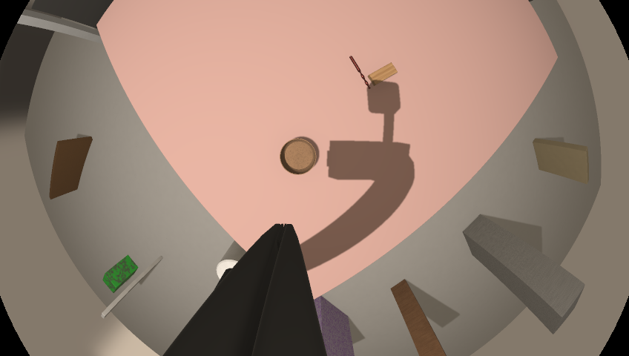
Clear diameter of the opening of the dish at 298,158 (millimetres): 58mm
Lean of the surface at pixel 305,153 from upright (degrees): 90 degrees
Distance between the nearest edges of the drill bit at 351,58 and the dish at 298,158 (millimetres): 141mm
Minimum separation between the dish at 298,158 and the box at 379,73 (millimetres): 154mm
